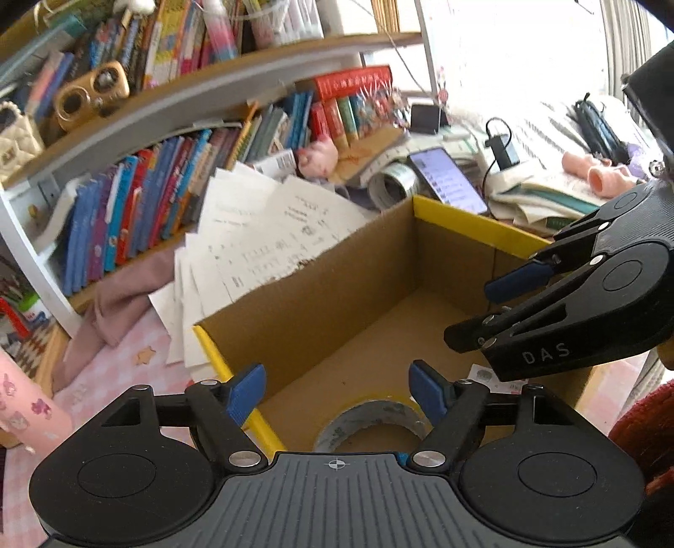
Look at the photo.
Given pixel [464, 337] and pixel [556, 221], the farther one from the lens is pixel [556, 221].
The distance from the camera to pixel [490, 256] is 25.7 cm.
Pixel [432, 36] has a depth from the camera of 52.7 cm.
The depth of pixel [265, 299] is 24.1 cm.
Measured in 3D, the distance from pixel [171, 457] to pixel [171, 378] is 33.2 cm.
